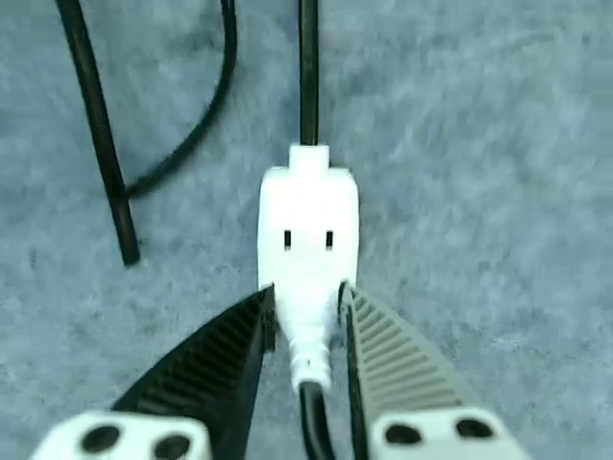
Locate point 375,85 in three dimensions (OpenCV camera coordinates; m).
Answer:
(0.019, -0.040, 0.121)

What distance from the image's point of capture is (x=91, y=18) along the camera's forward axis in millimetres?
115

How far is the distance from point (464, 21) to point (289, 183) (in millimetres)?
63

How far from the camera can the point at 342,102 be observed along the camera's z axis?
122mm

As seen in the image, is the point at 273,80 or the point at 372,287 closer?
the point at 273,80

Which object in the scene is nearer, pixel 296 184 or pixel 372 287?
pixel 296 184

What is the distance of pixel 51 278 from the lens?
0.145 metres

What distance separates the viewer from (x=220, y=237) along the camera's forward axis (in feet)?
0.454

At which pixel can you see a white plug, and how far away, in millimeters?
[308,231], 125 millimeters

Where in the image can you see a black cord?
(308, 67)

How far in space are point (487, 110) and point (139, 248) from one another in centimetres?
11.4

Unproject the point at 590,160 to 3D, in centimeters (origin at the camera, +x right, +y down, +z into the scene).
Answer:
(8.4, -2.1, 12.8)

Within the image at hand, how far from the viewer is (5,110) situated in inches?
4.89

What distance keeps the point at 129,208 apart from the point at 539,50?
0.126m

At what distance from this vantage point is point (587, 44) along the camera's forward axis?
0.116m

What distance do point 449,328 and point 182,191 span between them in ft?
0.331

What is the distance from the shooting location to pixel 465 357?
15.6 centimetres

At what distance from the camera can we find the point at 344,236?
0.412 ft
